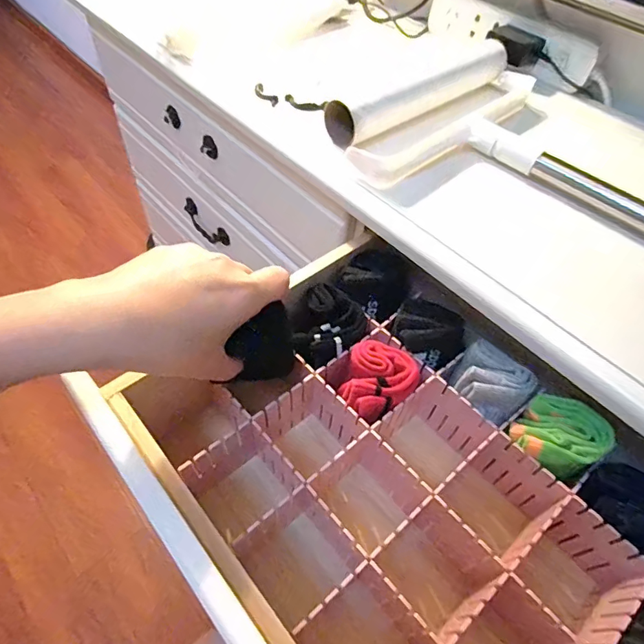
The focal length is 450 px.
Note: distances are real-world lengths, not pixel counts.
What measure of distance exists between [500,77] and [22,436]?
100.9 cm

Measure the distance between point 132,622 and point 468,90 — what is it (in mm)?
911

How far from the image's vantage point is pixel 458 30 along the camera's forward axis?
580mm

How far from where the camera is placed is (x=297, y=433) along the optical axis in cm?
39.7

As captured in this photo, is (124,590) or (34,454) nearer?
(124,590)

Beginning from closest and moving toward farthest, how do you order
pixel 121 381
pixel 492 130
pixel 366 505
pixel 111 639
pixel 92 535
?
pixel 121 381, pixel 366 505, pixel 492 130, pixel 111 639, pixel 92 535

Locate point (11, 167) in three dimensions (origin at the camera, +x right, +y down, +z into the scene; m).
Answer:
(-1.084, -0.539, 1.566)

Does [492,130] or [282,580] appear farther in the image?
[492,130]

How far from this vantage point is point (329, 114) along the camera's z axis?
410 mm

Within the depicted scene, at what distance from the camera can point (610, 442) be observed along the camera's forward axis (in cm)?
30.8

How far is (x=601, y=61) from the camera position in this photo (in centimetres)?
50.3

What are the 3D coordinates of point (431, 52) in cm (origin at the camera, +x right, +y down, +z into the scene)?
(14.2, -34.8, 58.5)

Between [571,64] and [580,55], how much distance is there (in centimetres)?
1.1

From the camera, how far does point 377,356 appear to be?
0.35 metres

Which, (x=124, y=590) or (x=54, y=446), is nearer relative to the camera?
(x=124, y=590)

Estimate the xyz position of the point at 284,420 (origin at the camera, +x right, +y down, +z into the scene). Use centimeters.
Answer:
(-3.4, 8.9, 40.2)

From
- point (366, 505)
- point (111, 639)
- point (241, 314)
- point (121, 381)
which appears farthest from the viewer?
point (111, 639)

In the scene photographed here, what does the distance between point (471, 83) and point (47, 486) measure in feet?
3.16

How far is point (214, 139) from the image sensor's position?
0.56 meters

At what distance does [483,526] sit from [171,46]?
1.935 feet

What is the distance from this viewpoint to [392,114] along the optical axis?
43.8 cm

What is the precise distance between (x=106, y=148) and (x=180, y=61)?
1.36m

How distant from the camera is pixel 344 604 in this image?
325 mm
